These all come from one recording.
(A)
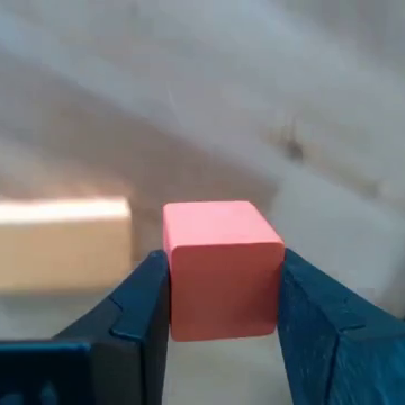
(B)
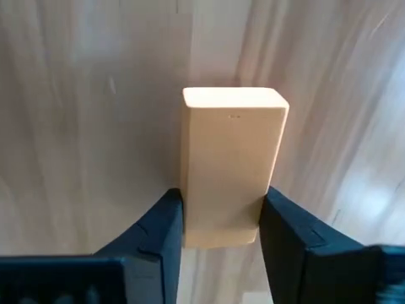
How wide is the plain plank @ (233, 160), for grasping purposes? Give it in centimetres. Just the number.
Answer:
3.0
